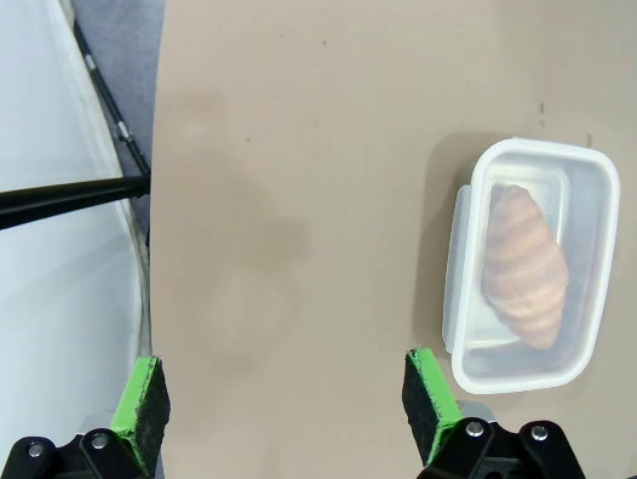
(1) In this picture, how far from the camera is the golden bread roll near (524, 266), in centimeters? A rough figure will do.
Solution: 33 centimeters
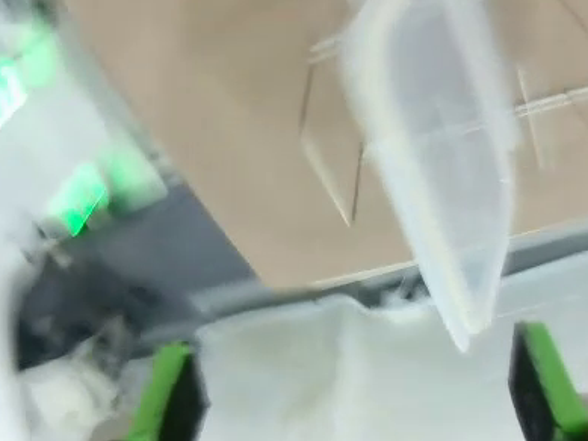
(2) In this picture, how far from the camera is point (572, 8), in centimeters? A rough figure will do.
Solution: 28 centimeters
